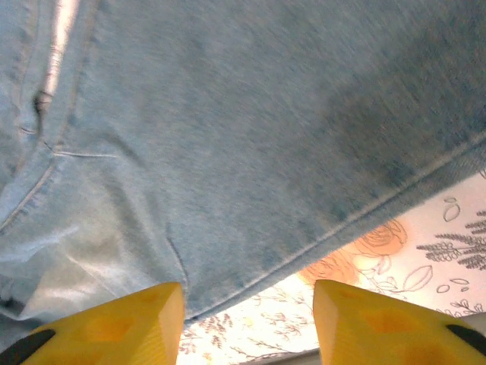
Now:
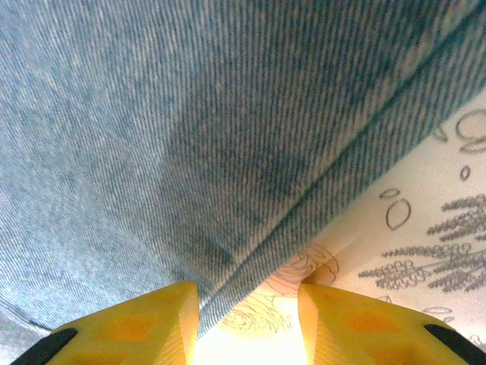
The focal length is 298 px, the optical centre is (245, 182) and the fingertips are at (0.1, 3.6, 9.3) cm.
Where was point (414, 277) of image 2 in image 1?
[451, 255]
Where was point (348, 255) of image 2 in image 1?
[414, 233]
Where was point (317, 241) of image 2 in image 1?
[399, 220]
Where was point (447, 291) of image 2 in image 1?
[469, 268]
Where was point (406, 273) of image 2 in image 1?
[447, 251]
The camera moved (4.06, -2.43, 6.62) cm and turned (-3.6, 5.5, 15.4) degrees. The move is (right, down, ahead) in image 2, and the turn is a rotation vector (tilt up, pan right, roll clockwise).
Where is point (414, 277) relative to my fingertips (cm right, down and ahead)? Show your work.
In image 1: (451, 255)
Lens distortion: small
Without the rotation = (451, 255) rotated by (3.6, -5.5, -15.4) degrees = (419, 182)
Parallax in y = 182 − 277 = -95 px
Pixels from centre = 182 − 182 = 0 px
Depth = (focal length × move down − pixels from centre × move ahead) ÷ parallax = (298 × (-2.43) − 0 × 6.62) ÷ (-95) = (-724.14 − 0) ÷ (-95) = -724.14 ÷ (-95) = 7.6 cm
Right of the camera = (x − centre x) × depth ÷ focal length = (414 − 245) × 7.6 ÷ 298 = 4.3 cm
Down from the camera = (y − centre y) × depth ÷ focal length = (277 − 182) × 7.6 ÷ 298 = 2.4 cm
From the fingertips = (right, down, depth) − fingertips = (4.3, 2.4, 7.6) − (0.1, 3.6, 9.3) = (4.2, -1.2, -1.7) cm
Between the fingers? maybe
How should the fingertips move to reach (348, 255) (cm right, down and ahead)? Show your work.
In image 1: (414, 233)
Lens distortion: small
Without the rotation = (414, 233) rotated by (3.6, -5.5, -15.4) degrees = (382, 172)
Parallax in y = 172 − 255 = -83 px
Pixels from centre = 172 − 182 = -10 px
Depth = (focal length × move down − pixels from centre × move ahead) ÷ parallax = (298 × (-2.43) − (-10) × 6.62) ÷ (-83) = (-724.14 − (-66.2)) ÷ (-83) = -657.94 ÷ (-83) = 7.9 cm
Right of the camera = (x − centre x) × depth ÷ focal length = (348 − 245) × 7.9 ÷ 298 = 2.7 cm
Down from the camera = (y − centre y) × depth ÷ focal length = (255 − 182) × 7.9 ÷ 298 = 1.9 cm
From the fingertips = (right, down, depth) − fingertips = (2.7, 1.9, 7.9) − (0.1, 3.6, 9.3) = (2.6, -1.7, -1.4) cm
Between the fingers? no
